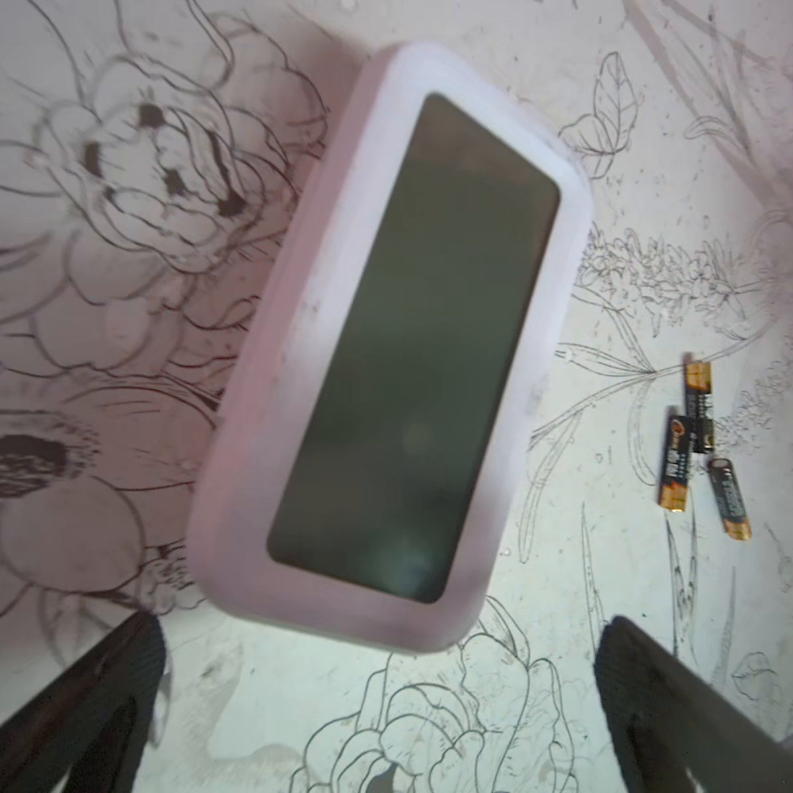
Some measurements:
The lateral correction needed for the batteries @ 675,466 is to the right.
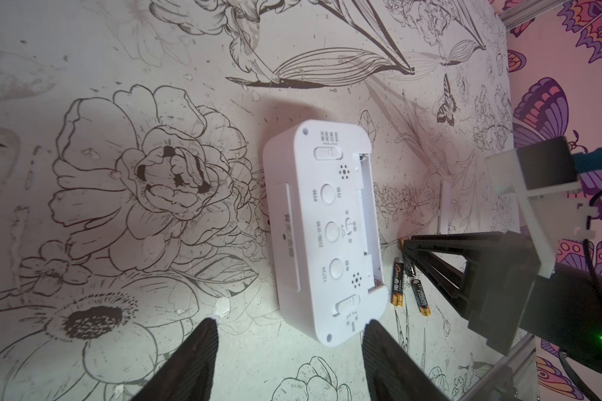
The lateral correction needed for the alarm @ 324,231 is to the right.
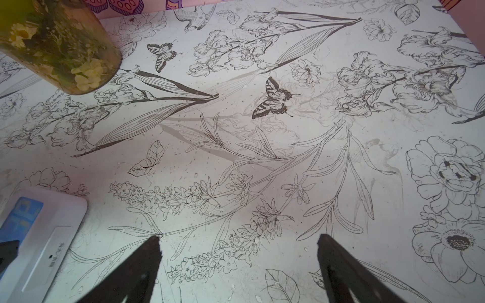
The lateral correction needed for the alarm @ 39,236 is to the left.
